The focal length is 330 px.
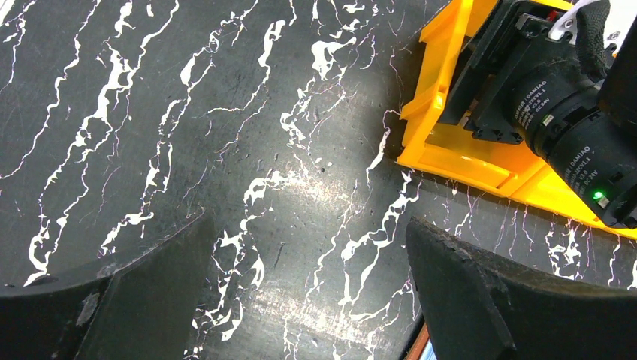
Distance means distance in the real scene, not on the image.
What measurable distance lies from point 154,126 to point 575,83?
1.042ft

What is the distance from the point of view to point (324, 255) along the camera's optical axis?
1.019 ft

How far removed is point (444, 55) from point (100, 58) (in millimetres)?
301

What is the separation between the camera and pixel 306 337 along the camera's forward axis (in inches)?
11.91

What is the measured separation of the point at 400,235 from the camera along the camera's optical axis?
0.328 m

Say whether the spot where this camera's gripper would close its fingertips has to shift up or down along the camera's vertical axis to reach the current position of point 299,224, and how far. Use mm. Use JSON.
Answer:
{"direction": "down", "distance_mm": 21}

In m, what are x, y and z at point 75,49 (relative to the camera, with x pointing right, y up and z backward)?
(-0.206, 0.116, -0.279)

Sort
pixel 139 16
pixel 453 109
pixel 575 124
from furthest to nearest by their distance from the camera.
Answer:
pixel 139 16, pixel 453 109, pixel 575 124

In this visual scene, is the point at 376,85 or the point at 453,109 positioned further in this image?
the point at 376,85

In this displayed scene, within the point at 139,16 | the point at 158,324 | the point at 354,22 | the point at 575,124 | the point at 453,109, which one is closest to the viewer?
the point at 158,324

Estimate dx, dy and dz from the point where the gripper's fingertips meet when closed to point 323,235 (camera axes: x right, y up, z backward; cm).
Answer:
(1.3, -3.2, -16.3)

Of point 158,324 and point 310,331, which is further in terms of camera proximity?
point 310,331

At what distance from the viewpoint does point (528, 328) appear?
0.065 m

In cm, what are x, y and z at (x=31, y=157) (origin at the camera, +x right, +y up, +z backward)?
(-23.4, 2.2, -26.7)

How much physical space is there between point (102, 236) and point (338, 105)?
0.800 ft

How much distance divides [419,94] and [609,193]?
0.591 ft

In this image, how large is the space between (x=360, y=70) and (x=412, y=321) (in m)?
0.259

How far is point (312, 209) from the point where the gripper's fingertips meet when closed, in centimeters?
16.2

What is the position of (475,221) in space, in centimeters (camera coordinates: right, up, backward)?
(17.4, -4.1, -34.6)

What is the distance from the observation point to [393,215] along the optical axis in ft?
1.076

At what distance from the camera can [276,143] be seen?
1.013 feet

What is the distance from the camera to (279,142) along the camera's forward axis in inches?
12.19

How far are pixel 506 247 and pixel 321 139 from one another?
23.5 centimetres

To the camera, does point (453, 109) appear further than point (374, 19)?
No

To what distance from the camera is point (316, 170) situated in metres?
0.315

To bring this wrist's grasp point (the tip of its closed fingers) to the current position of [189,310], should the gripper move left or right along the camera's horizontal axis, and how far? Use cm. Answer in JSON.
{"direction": "left", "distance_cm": 4.4}

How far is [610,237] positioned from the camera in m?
0.382
